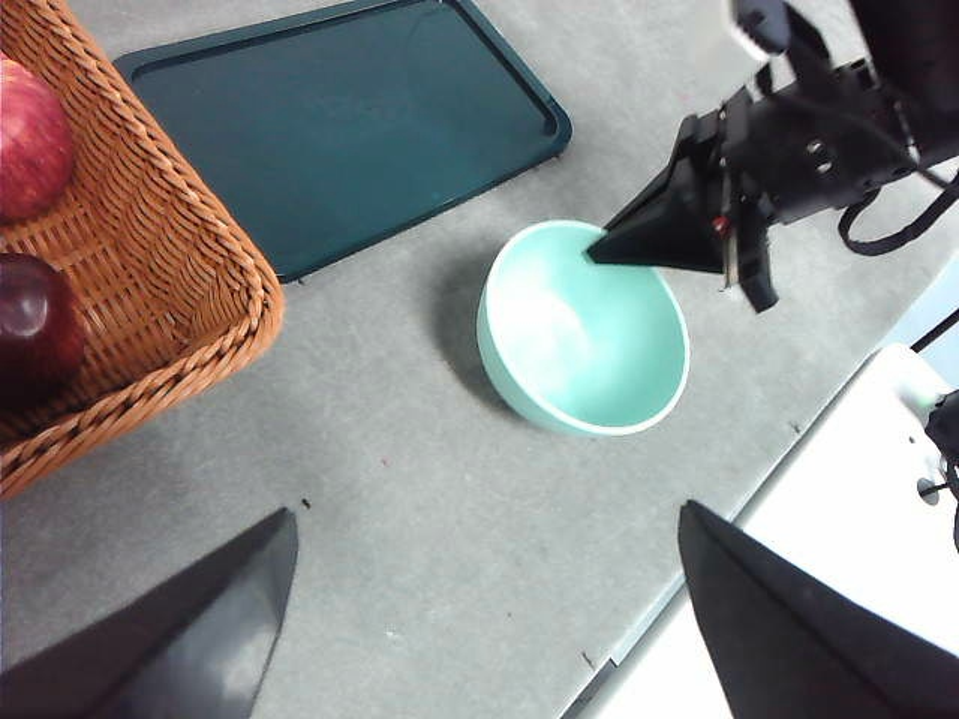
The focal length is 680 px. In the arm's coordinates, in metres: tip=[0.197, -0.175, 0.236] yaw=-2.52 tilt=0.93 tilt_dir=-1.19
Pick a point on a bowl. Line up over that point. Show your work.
Bowl: pixel (577, 337)
Going straight down, the gripper lands at: (345, 669)
Offset right in the image ≈ 0.120 m
Offset up in the image ≈ 0.187 m
Image right, in the arm's axes = (cos(yaw), sin(yaw)) = (cos(-2.52), sin(-2.52)) = (-0.813, -0.582)
Image up, in the arm's axes = (-sin(yaw), cos(yaw)) = (0.582, -0.813)
Move = offset right · image right + offset up · image up = 0.120 · (-0.813, -0.582) + 0.187 · (0.582, -0.813) = (0.011, -0.222) m
Target = tip + move = (0.197, -0.175) + (0.011, -0.222) = (0.208, -0.397) m
Distance to move = √(0.011² + (-0.222)²) = 0.222 m
Lined up to begin with (within 0.02 m)? 0.222 ≥ 0.02, so no
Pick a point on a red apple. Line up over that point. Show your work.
Red apple: pixel (23, 150)
Going straight down, the gripper lands at: (345, 669)
Offset right in the image ≈ -0.160 m
Offset up in the image ≈ 0.181 m
Image right, in the arm's axes = (cos(yaw), sin(yaw)) = (cos(-2.52), sin(-2.52)) = (-0.813, -0.582)
Image up, in the arm's axes = (-sin(yaw), cos(yaw)) = (0.582, -0.813)
Move = offset right · image right + offset up · image up = -0.160 · (-0.813, -0.582) + 0.181 · (0.582, -0.813) = (0.235, -0.054) m
Target = tip + move = (0.197, -0.175) + (0.235, -0.054) = (0.432, -0.229) m
Distance to move = √(0.235² + (-0.054)²) = 0.241 m
Lined up to begin with (within 0.02 m)? 0.241 ≥ 0.02, so no
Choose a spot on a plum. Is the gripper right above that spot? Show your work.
Plum: pixel (30, 322)
Going straight down, the gripper lands at: (345, 669)
Offset right in the image ≈ -0.137 m
Offset up in the image ≈ 0.107 m
Image right, in the arm's axes = (cos(yaw), sin(yaw)) = (cos(-2.52), sin(-2.52)) = (-0.813, -0.582)
Image up, in the arm's axes = (-sin(yaw), cos(yaw)) = (0.582, -0.813)
Move = offset right · image right + offset up · image up = -0.137 · (-0.813, -0.582) + 0.107 · (0.582, -0.813) = (0.174, -0.007) m
Target = tip + move = (0.197, -0.175) + (0.174, -0.007) = (0.371, -0.182) m
Distance to move = √(0.174² + (-0.007)²) = 0.174 m
Lined up (within 0.02 m)? 0.174 ≥ 0.02, so no
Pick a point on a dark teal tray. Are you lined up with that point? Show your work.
Dark teal tray: pixel (345, 120)
Going straight down, the gripper lands at: (345, 669)
Offset right in the image ≈ -0.036 m
Offset up in the image ≈ 0.311 m
Image right, in the arm's axes = (cos(yaw), sin(yaw)) = (cos(-2.52), sin(-2.52)) = (-0.813, -0.582)
Image up, in the arm's axes = (-sin(yaw), cos(yaw)) = (0.582, -0.813)
Move = offset right · image right + offset up · image up = -0.036 · (-0.813, -0.582) + 0.311 · (0.582, -0.813) = (0.210, -0.232) m
Target = tip + move = (0.197, -0.175) + (0.210, -0.232) = (0.407, -0.407) m
Distance to move = √(0.210² + (-0.232)²) = 0.313 m
Lined up (within 0.02 m)? 0.313 ≥ 0.02, so no
